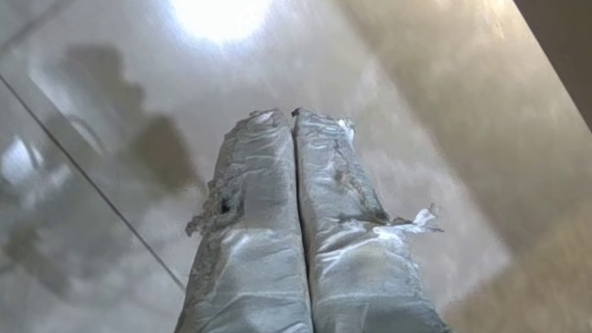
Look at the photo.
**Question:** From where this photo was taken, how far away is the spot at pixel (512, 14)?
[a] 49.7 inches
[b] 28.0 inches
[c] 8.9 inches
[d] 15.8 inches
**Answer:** b

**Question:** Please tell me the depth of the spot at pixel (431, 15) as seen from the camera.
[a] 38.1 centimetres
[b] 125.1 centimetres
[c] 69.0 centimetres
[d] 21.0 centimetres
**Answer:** c

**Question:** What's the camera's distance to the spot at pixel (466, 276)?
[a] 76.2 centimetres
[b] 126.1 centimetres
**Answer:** a

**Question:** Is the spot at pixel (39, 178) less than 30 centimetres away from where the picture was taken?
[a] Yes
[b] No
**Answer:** b

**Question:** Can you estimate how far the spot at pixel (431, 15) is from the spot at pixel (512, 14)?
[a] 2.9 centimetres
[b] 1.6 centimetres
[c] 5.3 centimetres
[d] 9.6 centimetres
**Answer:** d

